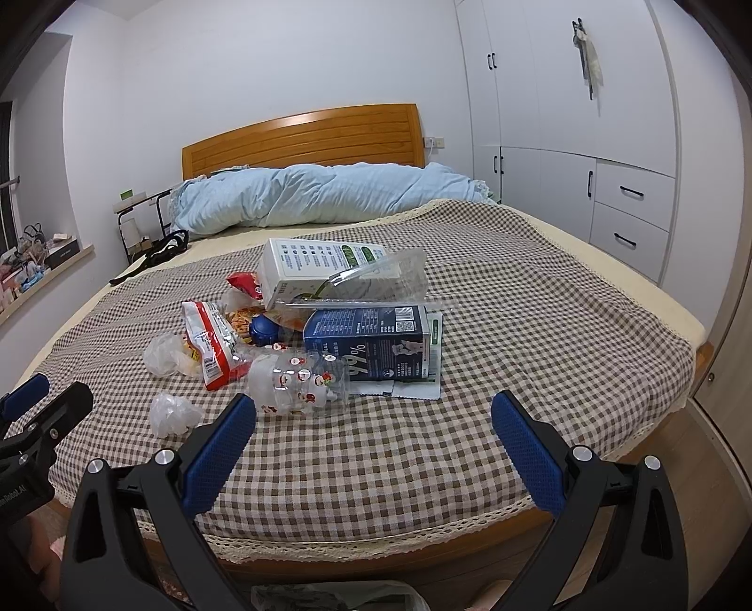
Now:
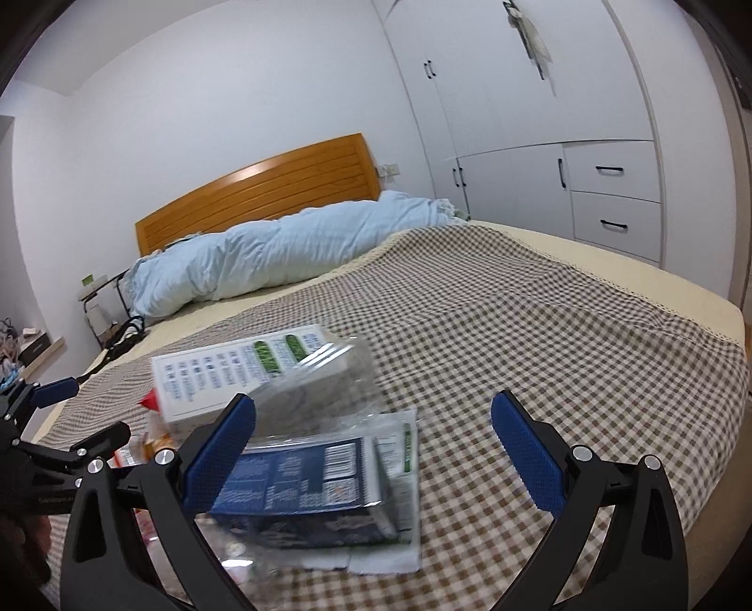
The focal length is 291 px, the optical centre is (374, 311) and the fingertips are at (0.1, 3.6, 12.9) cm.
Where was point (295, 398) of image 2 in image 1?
[364, 287]
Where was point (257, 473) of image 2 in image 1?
[346, 317]
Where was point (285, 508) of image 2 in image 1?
[368, 333]
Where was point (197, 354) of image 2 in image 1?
[303, 242]
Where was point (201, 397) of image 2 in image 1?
[306, 269]
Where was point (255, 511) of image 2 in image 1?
[347, 334]
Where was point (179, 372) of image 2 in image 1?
[291, 250]
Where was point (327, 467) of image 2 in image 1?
[396, 315]
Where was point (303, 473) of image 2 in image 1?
[380, 317]
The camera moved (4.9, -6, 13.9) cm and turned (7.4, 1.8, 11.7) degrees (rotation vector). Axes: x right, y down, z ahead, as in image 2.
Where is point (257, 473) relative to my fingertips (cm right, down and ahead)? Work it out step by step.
Match in image 1: (346, 317)
Lens distortion: too large to triangulate
Estimated depth ≈ 16.9 cm
Right of the camera ≈ -8.2 cm
Down from the camera ≈ 11.4 cm
From the fingertips = (right, down, depth) − fingertips = (-8.2, 11.4, 16.9) − (0.1, 3.6, 12.9) = (-8.3, 7.8, 4.0) cm
Between the fingers? no
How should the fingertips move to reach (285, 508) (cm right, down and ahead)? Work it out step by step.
Match in image 1: (368, 333)
Lens distortion: too large to triangulate
Estimated depth ≈ 14.1 cm
Right of the camera ≈ -5.4 cm
Down from the camera ≈ 12.1 cm
From the fingertips = (right, down, depth) − fingertips = (-5.4, 12.1, 14.1) − (0.1, 3.6, 12.9) = (-5.5, 8.5, 1.2) cm
Between the fingers? no
